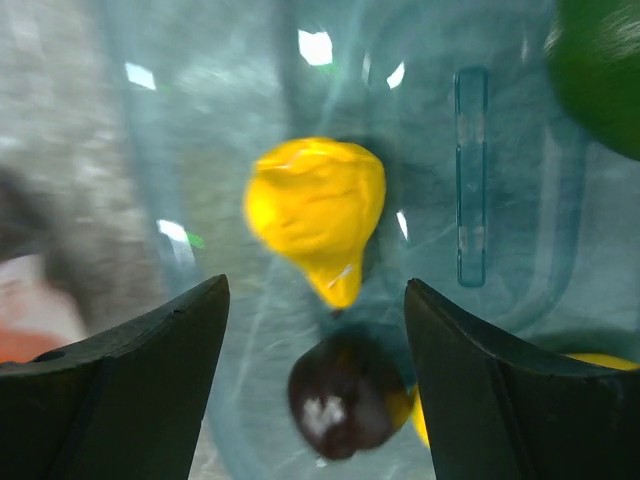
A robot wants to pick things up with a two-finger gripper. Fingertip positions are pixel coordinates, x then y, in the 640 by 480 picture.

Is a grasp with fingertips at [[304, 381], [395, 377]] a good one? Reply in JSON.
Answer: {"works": false, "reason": "too_narrow"}

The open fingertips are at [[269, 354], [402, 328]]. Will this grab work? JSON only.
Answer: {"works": false, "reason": "slips"}

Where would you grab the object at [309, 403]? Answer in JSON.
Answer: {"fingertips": [[279, 358], [431, 416]]}

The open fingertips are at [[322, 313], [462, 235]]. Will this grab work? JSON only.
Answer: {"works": false, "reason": "slips"}

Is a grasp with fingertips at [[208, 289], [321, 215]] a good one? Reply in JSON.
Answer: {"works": false, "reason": "finger_hits_object"}

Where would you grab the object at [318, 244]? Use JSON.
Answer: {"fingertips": [[266, 252], [426, 184]]}

